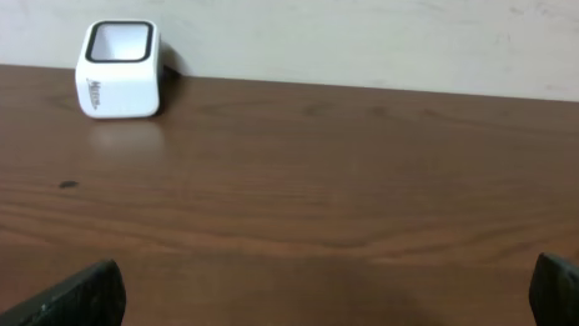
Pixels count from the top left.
Check whether the distance from the camera to the spot at (278,235) is below 16 centimeters. -> no
Distance from camera to the spot at (437,74): does it exceed 33 centimeters? -> yes
The spot at (50,90) and the spot at (379,285): which one is nearer to the camera? -> the spot at (379,285)
Can you measure the spot at (50,90) to the spot at (278,235)? -> 40.3 centimeters
